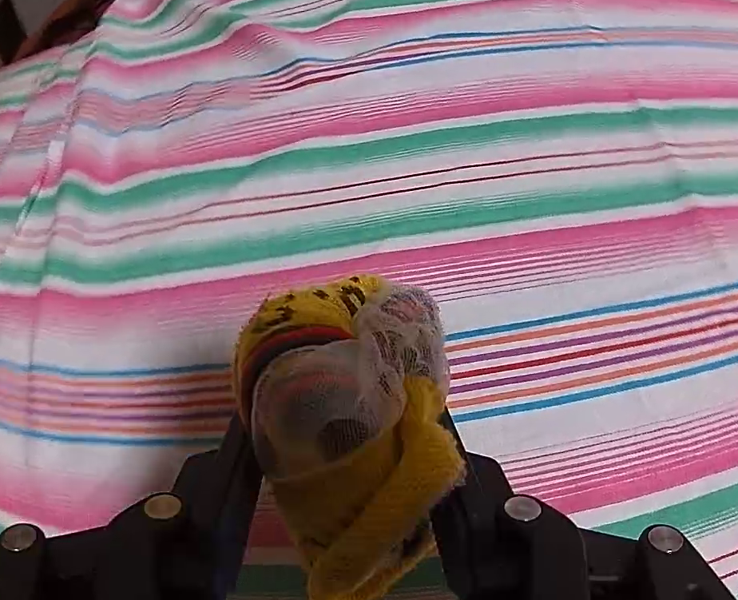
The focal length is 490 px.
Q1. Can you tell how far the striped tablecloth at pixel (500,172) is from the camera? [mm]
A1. 203 mm

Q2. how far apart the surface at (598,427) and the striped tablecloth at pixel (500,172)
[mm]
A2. 113 mm

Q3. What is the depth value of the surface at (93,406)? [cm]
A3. 18.1 cm

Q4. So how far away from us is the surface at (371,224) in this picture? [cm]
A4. 20.2 cm

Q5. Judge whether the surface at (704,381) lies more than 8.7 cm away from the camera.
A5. yep

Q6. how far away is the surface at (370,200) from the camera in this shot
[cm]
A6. 20.7 cm

